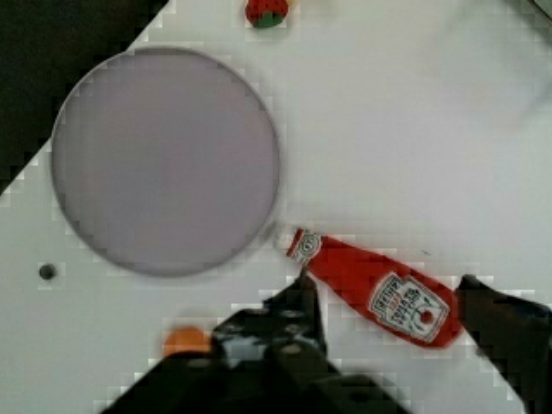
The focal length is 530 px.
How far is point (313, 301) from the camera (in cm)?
14.2
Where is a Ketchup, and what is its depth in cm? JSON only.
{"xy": [397, 297], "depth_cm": 54.3}
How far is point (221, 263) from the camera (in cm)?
56.5
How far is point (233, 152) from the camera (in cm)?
55.5
